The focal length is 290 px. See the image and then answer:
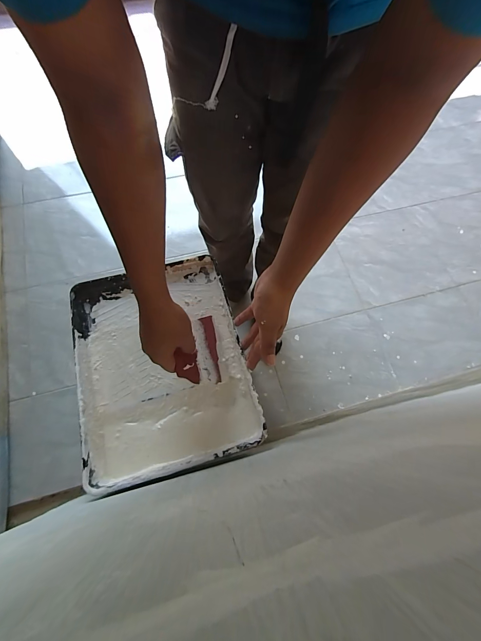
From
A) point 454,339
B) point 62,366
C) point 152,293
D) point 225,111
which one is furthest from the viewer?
point 454,339

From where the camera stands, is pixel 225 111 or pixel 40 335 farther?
pixel 40 335

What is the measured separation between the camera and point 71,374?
90.9 cm

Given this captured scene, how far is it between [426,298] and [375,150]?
100.5 centimetres

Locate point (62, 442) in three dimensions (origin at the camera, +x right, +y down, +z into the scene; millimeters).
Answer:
(-544, 373, 877)

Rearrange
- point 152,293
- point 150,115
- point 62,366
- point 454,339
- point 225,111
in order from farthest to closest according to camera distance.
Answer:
1. point 454,339
2. point 62,366
3. point 225,111
4. point 152,293
5. point 150,115

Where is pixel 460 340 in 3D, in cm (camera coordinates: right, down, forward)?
(79.5, 7.2, 106.4)

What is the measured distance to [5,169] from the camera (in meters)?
1.169

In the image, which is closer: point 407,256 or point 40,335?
point 40,335

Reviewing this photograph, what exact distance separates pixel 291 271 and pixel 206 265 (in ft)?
0.800

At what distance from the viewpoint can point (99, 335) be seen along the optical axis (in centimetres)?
52.5

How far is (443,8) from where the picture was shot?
0.652 ft

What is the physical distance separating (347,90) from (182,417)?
0.504 m

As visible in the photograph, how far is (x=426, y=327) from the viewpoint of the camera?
1.076 metres

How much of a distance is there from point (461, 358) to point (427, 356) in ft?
0.416

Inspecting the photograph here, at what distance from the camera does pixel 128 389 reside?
1.658ft

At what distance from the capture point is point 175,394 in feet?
1.688

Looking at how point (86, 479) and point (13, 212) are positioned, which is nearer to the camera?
point (86, 479)

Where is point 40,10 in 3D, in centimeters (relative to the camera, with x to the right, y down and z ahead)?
(-14.6, -22.6, 20.7)

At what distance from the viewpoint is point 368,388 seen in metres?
0.979

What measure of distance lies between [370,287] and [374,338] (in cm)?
20.0

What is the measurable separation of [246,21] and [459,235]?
1250 mm

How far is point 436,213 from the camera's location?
4.094 ft
